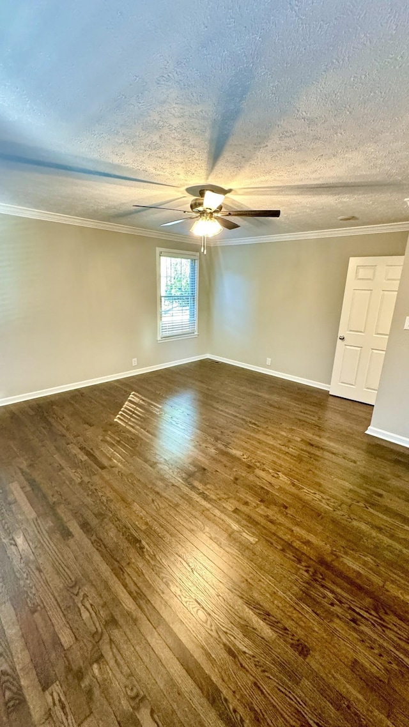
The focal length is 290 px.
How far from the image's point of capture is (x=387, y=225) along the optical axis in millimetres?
3684

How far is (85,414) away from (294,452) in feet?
8.10

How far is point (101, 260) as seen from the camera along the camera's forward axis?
14.0 ft

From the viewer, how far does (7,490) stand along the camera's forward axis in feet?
7.48

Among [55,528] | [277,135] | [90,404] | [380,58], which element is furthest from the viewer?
[90,404]

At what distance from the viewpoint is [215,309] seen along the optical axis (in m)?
6.00

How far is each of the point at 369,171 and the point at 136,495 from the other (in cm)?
296

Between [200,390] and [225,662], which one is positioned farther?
[200,390]

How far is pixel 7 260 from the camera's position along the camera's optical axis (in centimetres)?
349

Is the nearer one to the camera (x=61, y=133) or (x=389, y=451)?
(x=61, y=133)

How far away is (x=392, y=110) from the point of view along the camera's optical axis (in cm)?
138

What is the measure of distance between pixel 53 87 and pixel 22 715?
2.60 meters

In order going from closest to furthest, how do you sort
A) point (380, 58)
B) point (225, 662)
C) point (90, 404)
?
point (380, 58), point (225, 662), point (90, 404)

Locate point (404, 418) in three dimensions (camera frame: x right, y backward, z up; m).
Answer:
(2.13, -3.06, -0.58)

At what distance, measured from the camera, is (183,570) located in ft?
5.52

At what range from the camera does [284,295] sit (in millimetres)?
4879

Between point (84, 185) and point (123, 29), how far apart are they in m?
1.80

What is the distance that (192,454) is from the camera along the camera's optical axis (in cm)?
283

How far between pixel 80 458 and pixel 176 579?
59.0 inches

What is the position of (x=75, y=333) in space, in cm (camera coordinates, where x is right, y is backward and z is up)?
(-190, -422, 44)

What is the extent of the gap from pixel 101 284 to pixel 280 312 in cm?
295

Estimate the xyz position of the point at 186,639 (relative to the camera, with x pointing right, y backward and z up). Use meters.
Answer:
(-0.08, -1.36, -1.30)

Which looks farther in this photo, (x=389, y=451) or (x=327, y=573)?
(x=389, y=451)
